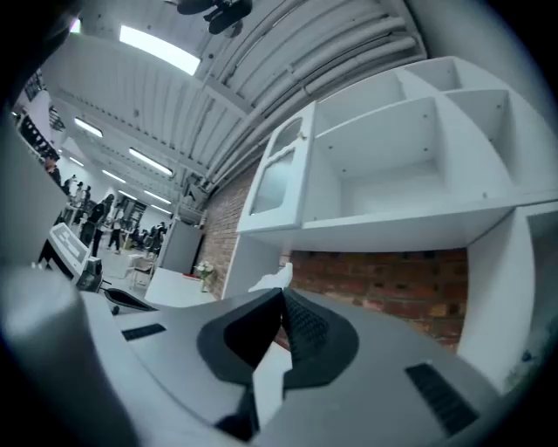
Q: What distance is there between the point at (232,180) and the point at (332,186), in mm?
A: They're about 2256 millimeters apart.
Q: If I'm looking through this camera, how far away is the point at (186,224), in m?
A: The point at (186,224) sits about 1.938 meters away.
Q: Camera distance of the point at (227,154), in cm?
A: Looks like 198.2 centimeters.
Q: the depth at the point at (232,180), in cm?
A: Somewhere near 229.6 centimeters.
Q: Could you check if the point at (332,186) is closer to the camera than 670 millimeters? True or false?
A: true
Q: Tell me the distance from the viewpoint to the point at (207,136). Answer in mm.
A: Its depth is about 1830 millimeters.
